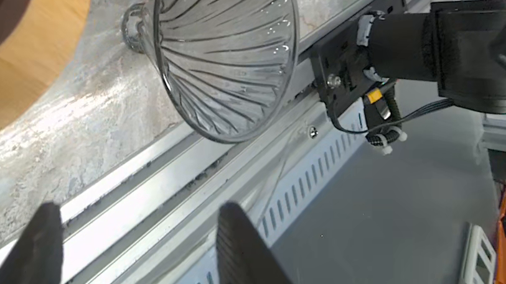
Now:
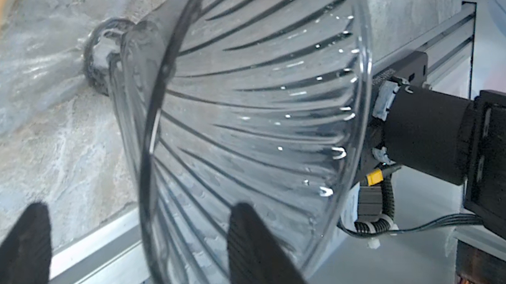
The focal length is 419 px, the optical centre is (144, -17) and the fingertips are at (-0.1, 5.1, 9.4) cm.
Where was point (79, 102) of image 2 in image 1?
[125, 59]
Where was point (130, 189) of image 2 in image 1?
[171, 113]
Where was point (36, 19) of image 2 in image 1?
[88, 12]
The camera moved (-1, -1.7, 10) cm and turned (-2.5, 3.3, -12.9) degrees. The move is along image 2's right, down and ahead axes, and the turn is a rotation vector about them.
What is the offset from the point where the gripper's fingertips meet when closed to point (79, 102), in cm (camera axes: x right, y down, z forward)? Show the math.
Same point in image 1: (125, 59)
Lens distortion: small
Without the rotation = (125, 59) rotated by (2.5, -3.3, 12.9) degrees = (87, 32)
Disparity in y = 32 - 102 = -70 px
Pixels from centre = 32 - (-17) = 49 px
Depth = (focal length * move down - pixels from centre * move ahead) / disparity = (419 * (-1.7) - 49 * 10) / (-70) = (-712.3 - 490) / (-70) = -1202.3 / (-70) = 17.2 cm
Right of the camera ~ -2.6 cm
Down from the camera ~ 4.5 cm
From the fingertips = (right, down, depth) - fingertips = (-2.6, 4.5, 17.2) - (-0.1, 5.1, 9.4) = (-2.5, -0.6, 7.8) cm
Is that point where the fingertips would close? no
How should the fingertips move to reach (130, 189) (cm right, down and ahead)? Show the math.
Same point in image 1: (171, 113)
Lens distortion: small
Without the rotation = (171, 113) rotated by (2.5, -3.3, 12.9) degrees = (120, 93)
Disparity in y = 93 - 189 = -96 px
Pixels from centre = 93 - (-17) = 110 px
Depth = (focal length * move down - pixels from centre * move ahead) / disparity = (419 * (-1.7) - 110 * 10) / (-96) = (-712.3 - 1100) / (-96) = -1812.3 / (-96) = 18.9 cm
Right of the camera ~ -0.6 cm
Down from the camera ~ 8.7 cm
From the fingertips = (right, down, depth) - fingertips = (-0.6, 8.7, 18.9) - (-0.1, 5.1, 9.4) = (-0.5, 3.6, 9.5) cm
Is that point where the fingertips would close? no
